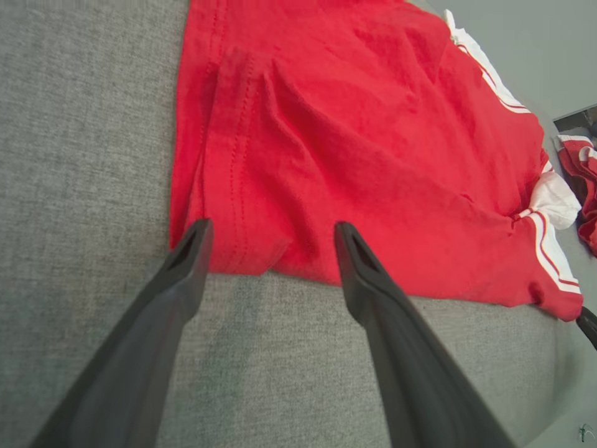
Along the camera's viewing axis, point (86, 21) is 0.103 m out.
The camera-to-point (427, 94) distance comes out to 0.230 m.
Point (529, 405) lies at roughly 0.298 m from the camera.
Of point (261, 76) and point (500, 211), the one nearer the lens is point (261, 76).
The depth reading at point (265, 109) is 0.119 m.
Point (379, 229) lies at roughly 0.175 m from the camera.
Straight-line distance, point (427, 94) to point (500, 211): 0.120 m.
